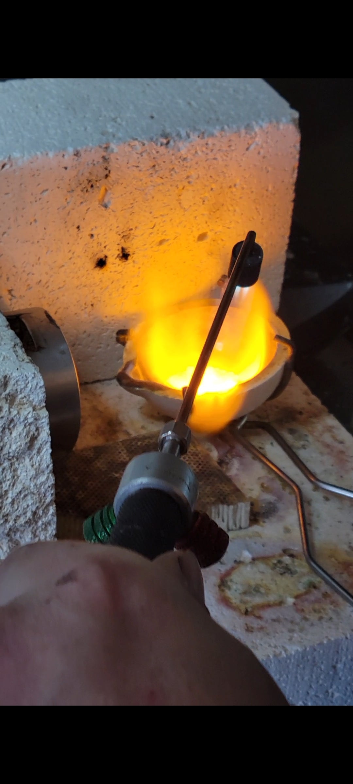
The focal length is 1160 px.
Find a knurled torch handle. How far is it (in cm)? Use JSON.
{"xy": [149, 523], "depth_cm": 42.4}
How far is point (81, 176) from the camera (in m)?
0.593
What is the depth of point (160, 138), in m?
0.600
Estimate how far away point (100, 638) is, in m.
0.351
